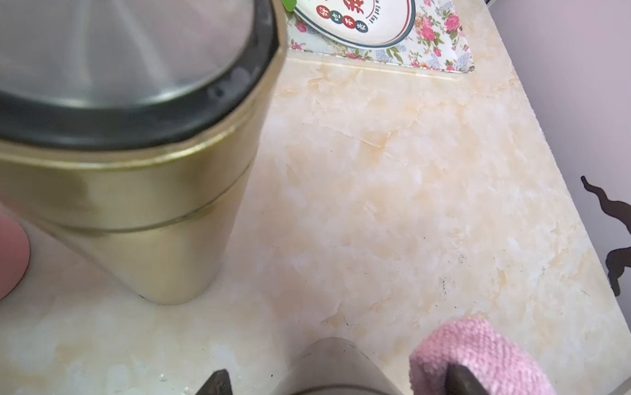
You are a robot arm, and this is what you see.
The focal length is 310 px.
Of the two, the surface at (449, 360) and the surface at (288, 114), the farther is the surface at (288, 114).
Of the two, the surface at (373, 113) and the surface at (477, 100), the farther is the surface at (477, 100).
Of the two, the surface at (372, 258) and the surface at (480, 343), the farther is the surface at (372, 258).
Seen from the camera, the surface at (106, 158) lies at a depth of 0.05 meters.
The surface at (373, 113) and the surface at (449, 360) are 0.31 meters apart.
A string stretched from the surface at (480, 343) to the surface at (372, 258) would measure 0.22 meters.
